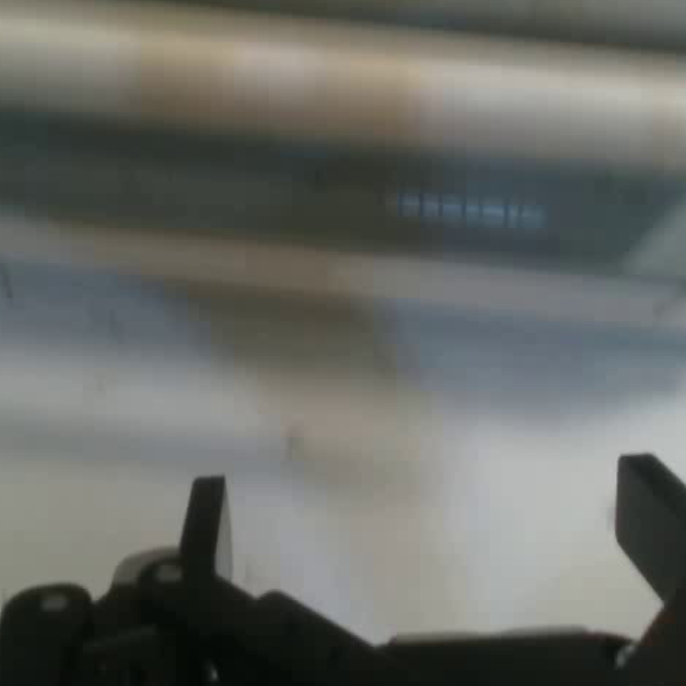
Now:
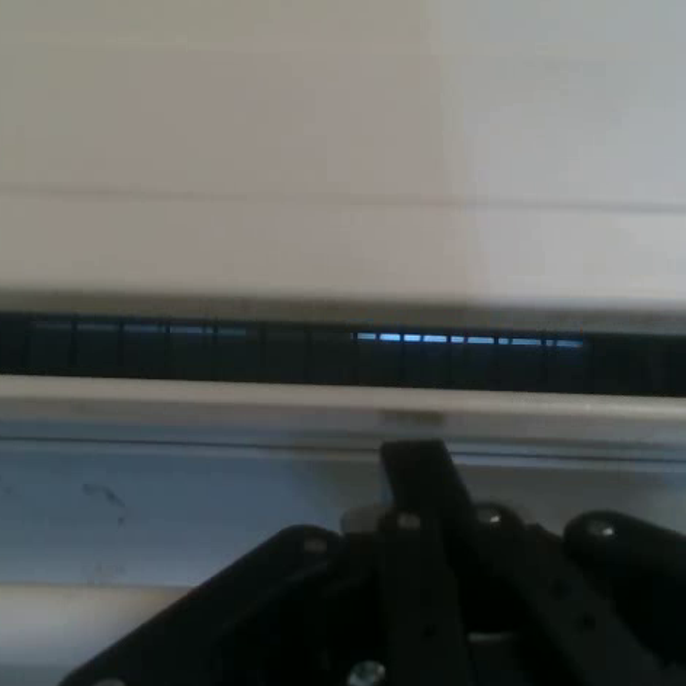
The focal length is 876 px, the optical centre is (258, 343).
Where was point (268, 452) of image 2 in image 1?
[252, 297]
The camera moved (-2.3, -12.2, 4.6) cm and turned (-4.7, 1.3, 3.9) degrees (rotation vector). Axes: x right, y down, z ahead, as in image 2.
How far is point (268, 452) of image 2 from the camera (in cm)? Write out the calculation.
Match in image 1: (252, 297)
Lens distortion: small
Without the rotation = (252, 297) rotated by (4.7, -1.3, -3.9) degrees = (226, 226)
Shift in y = 226 − 452 = -226 px
Pixels from centre = 226 − 343 = -117 px
Depth = (focal length × move down − pixels from centre × move ahead) ÷ shift = (876 × (-12.2) − (-117) × 4.6) ÷ (-226) = (-10687.2 − (-538.2)) ÷ (-226) = -10149 ÷ (-226) = 44.9 cm
